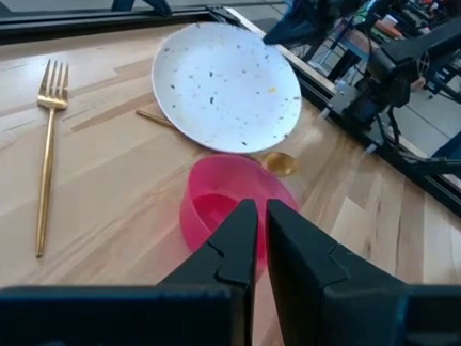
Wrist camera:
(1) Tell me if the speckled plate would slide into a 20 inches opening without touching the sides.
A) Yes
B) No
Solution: A
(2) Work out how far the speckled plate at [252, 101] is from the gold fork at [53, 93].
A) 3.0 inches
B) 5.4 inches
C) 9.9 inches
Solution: C
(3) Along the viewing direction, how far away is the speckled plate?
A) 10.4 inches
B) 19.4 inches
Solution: B
